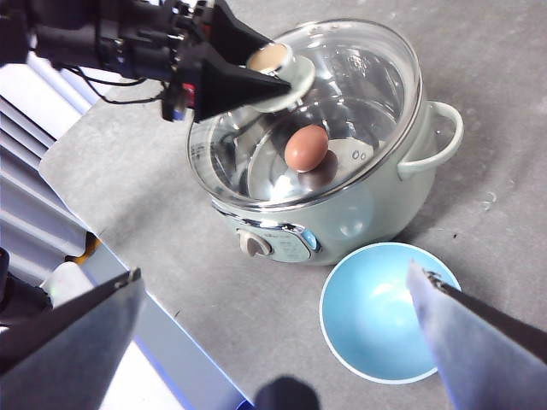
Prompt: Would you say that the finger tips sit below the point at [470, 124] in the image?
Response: yes

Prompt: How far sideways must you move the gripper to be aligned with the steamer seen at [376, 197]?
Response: 8.3 centimetres to the right

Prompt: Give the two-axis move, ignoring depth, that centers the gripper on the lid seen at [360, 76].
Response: 8.7 centimetres to the right / 5.0 centimetres up

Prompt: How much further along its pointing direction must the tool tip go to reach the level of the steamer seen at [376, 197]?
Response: about 19.5 centimetres

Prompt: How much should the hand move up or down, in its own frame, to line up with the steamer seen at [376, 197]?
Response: 4.2 centimetres down

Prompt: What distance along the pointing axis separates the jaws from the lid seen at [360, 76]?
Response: about 32.4 centimetres

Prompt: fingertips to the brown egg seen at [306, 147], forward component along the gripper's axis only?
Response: about 29.6 centimetres

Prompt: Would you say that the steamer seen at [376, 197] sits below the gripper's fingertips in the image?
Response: no

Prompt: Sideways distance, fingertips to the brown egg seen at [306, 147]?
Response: 2.9 centimetres to the right

